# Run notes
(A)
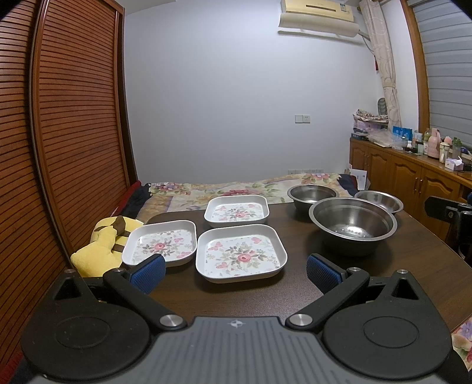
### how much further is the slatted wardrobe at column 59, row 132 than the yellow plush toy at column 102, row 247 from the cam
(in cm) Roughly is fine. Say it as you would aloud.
Twelve centimetres.

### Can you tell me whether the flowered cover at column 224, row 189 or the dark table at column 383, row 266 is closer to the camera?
The dark table.

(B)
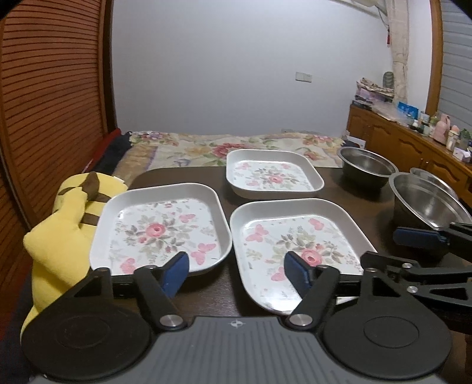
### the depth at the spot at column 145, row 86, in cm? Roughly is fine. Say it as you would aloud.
One hundred seventy-two centimetres.

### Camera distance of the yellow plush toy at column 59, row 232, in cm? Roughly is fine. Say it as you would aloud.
Twenty-nine centimetres.

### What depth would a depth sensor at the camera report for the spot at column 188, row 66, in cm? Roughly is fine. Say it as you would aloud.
One hundred sixty-seven centimetres.

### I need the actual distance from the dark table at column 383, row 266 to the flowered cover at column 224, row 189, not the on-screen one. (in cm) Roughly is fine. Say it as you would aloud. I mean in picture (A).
One hundred twenty-seven centimetres.

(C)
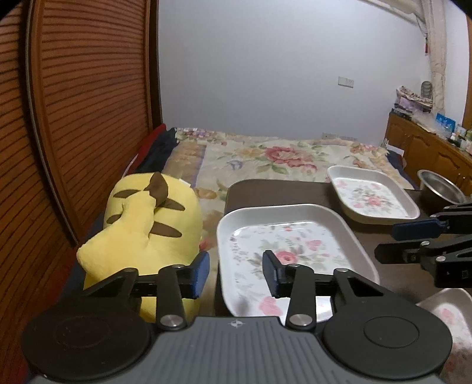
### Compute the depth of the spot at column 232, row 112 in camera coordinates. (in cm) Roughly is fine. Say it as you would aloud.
One hundred ninety-four centimetres.

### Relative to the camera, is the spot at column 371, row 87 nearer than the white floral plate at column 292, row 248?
No.

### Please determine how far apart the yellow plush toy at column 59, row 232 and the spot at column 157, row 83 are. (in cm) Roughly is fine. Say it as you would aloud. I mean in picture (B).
One hundred ninety-two centimetres.

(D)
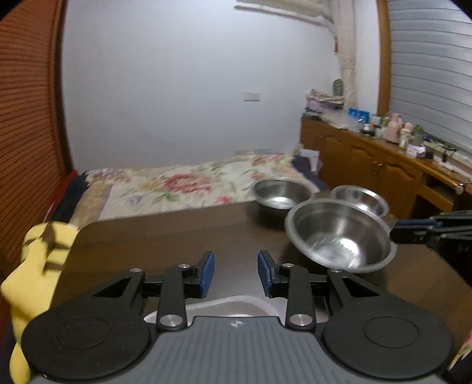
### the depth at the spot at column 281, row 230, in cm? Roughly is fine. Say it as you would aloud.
Thirty-nine centimetres.

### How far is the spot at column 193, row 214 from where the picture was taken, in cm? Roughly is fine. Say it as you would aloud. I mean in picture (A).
Fifty-six centimetres.

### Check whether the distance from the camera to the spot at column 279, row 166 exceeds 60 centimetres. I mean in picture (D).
Yes.

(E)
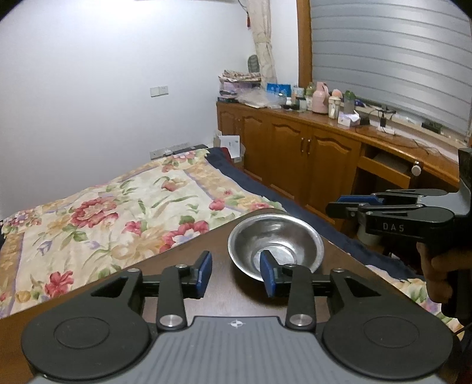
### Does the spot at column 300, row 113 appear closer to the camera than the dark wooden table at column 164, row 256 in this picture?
No.

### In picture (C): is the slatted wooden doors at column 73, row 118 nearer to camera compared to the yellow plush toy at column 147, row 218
No.

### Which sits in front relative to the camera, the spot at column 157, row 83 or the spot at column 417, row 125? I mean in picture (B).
The spot at column 417, row 125.

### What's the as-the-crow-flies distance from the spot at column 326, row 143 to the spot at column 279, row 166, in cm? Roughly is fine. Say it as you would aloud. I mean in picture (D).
Eighty-one centimetres.

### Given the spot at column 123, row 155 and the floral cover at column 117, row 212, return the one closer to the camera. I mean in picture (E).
The floral cover at column 117, row 212.

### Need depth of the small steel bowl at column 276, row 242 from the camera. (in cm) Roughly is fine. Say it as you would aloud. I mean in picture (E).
Thirty-four centimetres.

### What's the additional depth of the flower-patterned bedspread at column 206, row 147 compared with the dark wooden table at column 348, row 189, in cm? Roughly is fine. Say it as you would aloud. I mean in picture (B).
Eighty-four centimetres.

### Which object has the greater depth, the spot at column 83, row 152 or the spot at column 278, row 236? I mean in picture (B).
The spot at column 83, row 152.

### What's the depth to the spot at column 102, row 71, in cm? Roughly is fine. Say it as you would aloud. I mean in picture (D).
One hundred forty-seven centimetres.

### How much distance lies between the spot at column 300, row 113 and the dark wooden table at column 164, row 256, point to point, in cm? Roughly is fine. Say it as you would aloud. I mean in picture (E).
One hundred forty-six centimetres.

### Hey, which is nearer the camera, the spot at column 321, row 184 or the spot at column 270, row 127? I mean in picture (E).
The spot at column 321, row 184.

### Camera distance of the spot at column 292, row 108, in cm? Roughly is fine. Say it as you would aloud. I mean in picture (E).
One hundred fifty-five centimetres.

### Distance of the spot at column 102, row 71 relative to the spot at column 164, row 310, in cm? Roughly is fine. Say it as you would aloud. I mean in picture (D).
Two hundred twenty-eight centimetres.

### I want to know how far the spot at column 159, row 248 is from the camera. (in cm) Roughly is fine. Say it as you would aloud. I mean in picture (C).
Thirty-five centimetres.

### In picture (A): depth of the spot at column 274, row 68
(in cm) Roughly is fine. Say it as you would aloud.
One hundred ninety-two centimetres.

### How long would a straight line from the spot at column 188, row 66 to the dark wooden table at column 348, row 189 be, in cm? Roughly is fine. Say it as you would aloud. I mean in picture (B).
One hundred ninety-two centimetres.

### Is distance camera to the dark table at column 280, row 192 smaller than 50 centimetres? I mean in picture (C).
Yes.

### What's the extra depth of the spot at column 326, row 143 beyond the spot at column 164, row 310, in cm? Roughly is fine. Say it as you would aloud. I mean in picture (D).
One hundred eighty-three centimetres.

